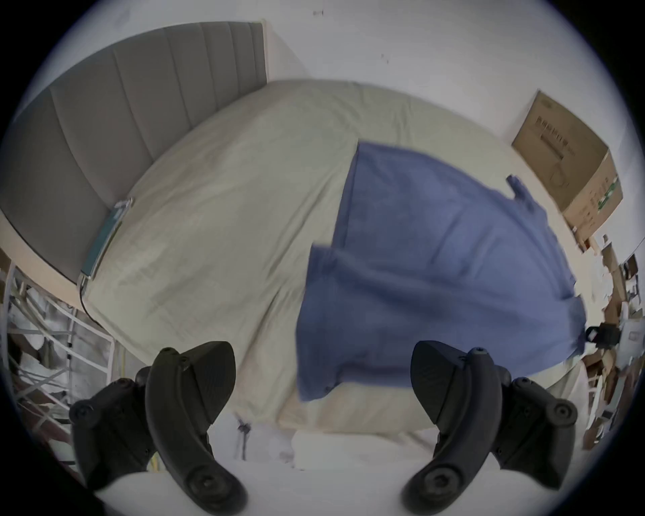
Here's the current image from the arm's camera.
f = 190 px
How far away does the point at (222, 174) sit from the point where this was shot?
Estimated at 0.254 metres.
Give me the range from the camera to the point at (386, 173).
It's roughly 0.267 metres from the lens.
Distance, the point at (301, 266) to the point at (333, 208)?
About 0.087 metres apart.
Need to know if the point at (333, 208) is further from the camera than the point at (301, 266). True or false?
true
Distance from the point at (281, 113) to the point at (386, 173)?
roughly 0.330 metres
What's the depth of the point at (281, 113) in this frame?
The point at (281, 113) sits about 0.382 metres away.
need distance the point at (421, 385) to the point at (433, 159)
Just about 0.397 metres.
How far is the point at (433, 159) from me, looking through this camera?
Close to 0.311 metres.
